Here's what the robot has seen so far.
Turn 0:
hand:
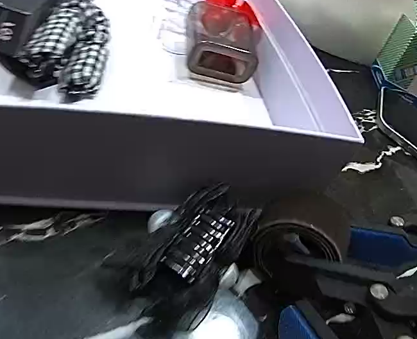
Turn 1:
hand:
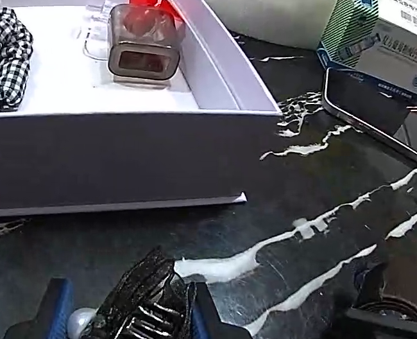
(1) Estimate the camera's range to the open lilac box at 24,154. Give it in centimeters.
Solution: 14 cm
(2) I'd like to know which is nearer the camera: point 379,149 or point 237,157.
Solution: point 237,157
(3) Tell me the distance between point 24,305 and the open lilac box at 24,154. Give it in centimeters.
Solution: 6 cm
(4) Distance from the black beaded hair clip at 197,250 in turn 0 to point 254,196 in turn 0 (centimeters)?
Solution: 5 cm
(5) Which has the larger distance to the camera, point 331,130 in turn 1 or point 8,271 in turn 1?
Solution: point 331,130 in turn 1
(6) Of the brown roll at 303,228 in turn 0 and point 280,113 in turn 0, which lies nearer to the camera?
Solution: the brown roll at 303,228 in turn 0
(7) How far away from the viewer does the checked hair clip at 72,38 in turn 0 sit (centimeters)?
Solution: 20 cm
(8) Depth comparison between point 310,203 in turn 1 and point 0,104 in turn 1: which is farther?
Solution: point 310,203 in turn 1
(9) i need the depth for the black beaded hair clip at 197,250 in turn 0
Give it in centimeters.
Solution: 15 cm
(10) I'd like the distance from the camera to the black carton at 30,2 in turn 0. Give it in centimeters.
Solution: 18 cm
